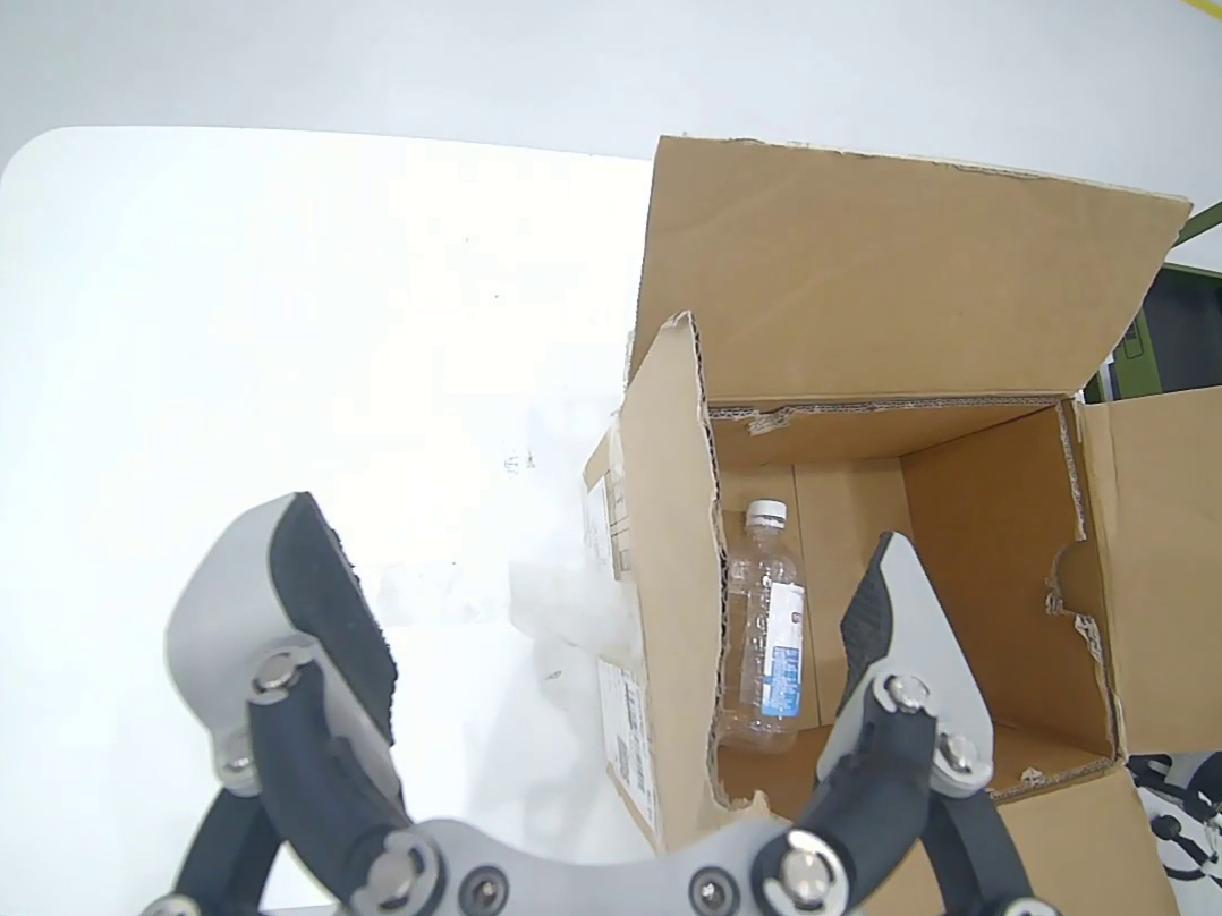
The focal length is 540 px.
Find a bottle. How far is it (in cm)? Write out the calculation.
Pixel: (763, 579)
Edges: (756, 750), (771, 500)
Apparent span = √((771 - 756)² + (750 - 500)²) = 250 px
True span ≈ 18.4 cm
Depth = focal length · true span / apparent span = 540 · 18.4 / 250 = 39.7 cm
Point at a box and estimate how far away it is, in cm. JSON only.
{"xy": [868, 342], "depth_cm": 28.6}
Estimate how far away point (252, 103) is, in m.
1.004
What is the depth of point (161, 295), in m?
0.390
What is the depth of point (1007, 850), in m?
0.071
